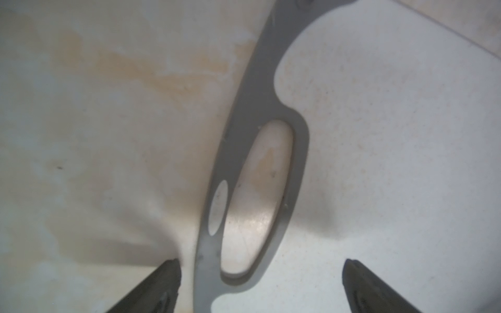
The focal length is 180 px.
**What's the sideways correction so the jaws line up with the cutting board at (x=120, y=76), in inches?**
Probably 1.9 in left.

**how far do the fingers have to go forward to get to the cutting board at (x=120, y=76)
(in inches)**
The cutting board at (x=120, y=76) is 0.3 in ahead.

**Do the fingers need to come up or go down in the wrist cam's view to aim at the cutting board at (x=120, y=76)?**
It has to go up to point at the cutting board at (x=120, y=76).

